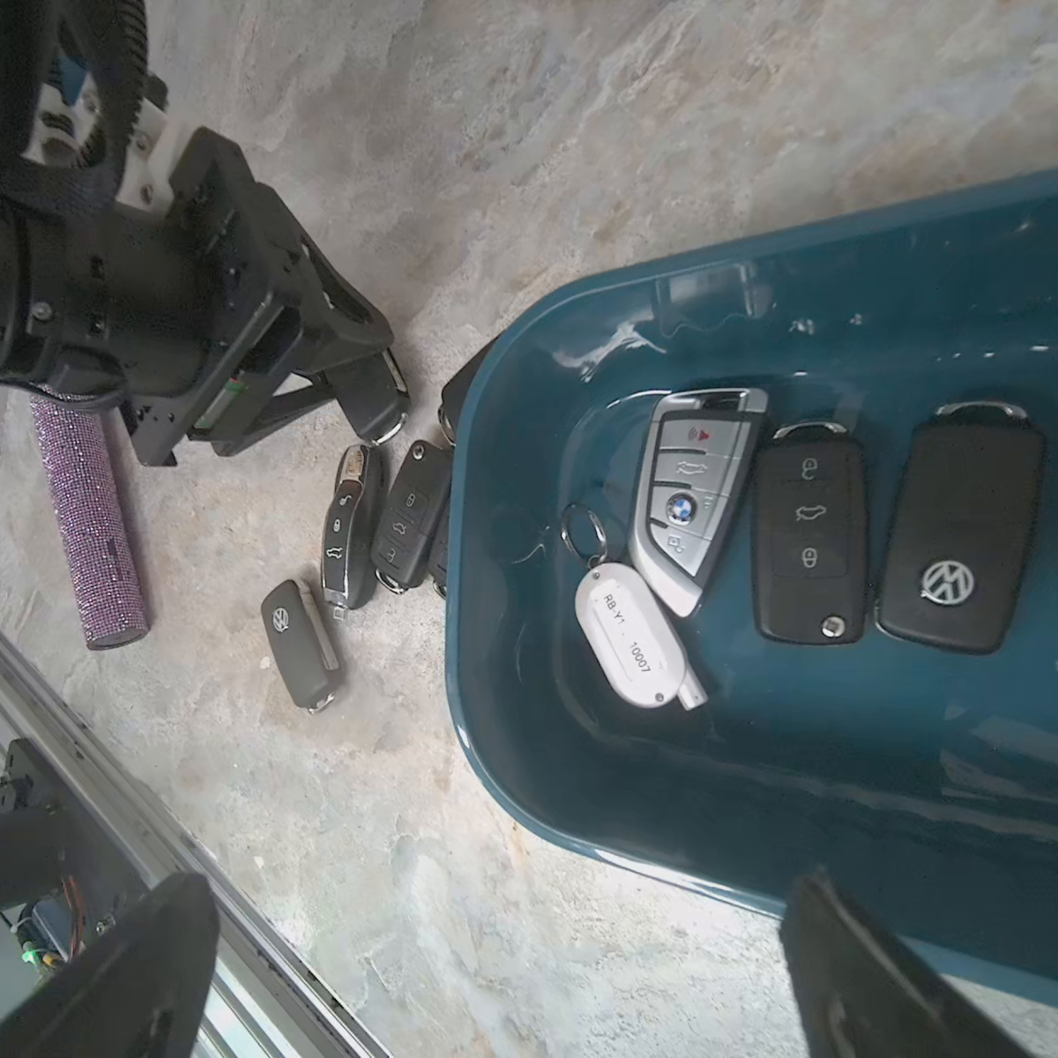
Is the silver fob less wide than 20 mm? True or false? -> false
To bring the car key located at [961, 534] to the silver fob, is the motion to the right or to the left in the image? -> left
